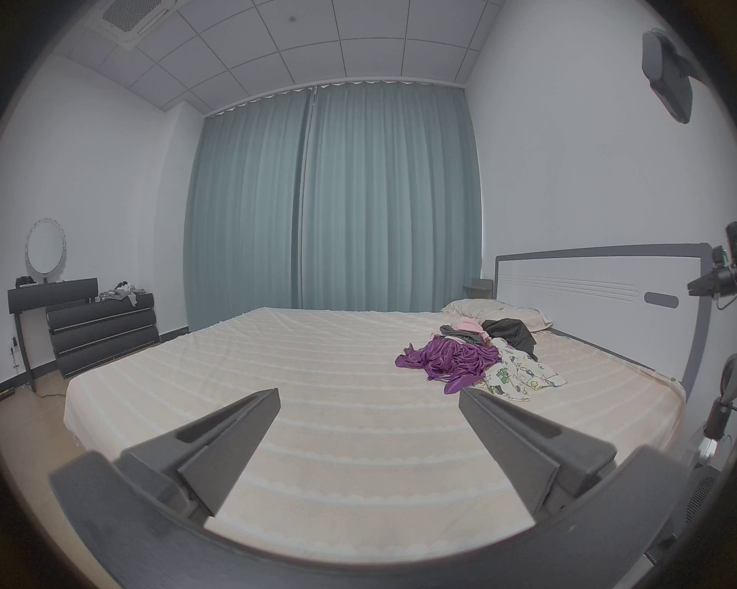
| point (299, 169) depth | 1687 millimeters |
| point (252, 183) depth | 1708 millimeters |
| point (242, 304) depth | 1832 millimeters |
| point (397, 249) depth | 1725 millimeters |
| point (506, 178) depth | 1231 millimeters |
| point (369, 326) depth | 1106 millimeters |
